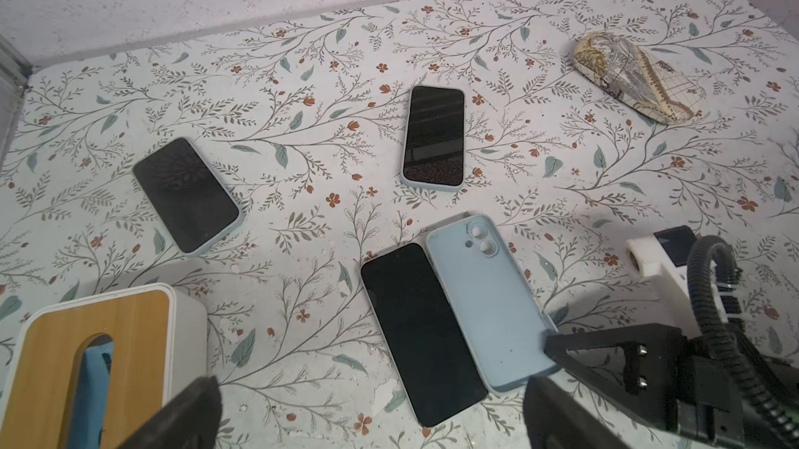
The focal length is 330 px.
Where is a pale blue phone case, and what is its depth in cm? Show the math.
Pixel: (504, 323)
Edge pixels: (456, 317), (528, 286)
Span in pixels = sqrt((528 - 456)^2 + (317 - 286)^2) = 78 px
Real span: about 7.7 cm
Distance from the camera = focal length * real span / span in pixels = 330 * 7.7 / 78 = 32.6 cm
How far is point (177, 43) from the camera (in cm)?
49.7
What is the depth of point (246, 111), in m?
0.433
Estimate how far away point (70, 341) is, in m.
0.254
